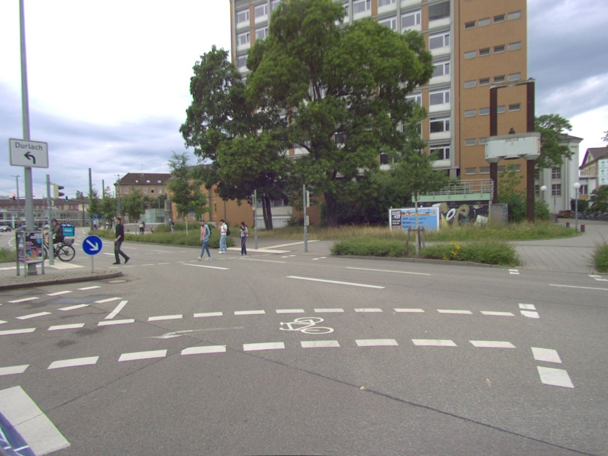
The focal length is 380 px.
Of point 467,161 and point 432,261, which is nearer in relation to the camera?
point 432,261

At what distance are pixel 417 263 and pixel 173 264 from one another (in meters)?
9.91

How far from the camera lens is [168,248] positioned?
28.5 m

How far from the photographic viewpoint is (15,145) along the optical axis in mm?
10357

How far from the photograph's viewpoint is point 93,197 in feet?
181

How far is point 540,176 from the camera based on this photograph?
81371mm

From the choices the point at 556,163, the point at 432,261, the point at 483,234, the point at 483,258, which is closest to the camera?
the point at 483,258

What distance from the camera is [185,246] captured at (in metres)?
27.4

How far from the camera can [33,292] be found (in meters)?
8.85

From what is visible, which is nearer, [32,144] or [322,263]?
[32,144]

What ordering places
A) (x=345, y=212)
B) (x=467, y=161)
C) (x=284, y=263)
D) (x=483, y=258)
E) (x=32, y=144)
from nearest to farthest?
1. (x=32, y=144)
2. (x=483, y=258)
3. (x=284, y=263)
4. (x=345, y=212)
5. (x=467, y=161)

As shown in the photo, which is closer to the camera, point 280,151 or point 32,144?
point 32,144

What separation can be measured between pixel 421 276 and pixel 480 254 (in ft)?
11.1

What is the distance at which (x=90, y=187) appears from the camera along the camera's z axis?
5471 centimetres

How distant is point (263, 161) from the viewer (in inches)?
1107

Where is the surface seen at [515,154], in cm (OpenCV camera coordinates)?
(1545, -521, 2826)

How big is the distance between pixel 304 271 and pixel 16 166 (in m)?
9.11

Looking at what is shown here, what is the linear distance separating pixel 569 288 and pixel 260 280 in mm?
7795

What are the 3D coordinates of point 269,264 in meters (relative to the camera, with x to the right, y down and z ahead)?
(-1.40, 1.46, 15.55)

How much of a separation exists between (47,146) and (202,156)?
23524 millimetres

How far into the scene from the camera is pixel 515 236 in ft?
71.4

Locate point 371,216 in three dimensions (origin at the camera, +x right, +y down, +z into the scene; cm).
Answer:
(624, -109, 3541)

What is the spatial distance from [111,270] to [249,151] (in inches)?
650
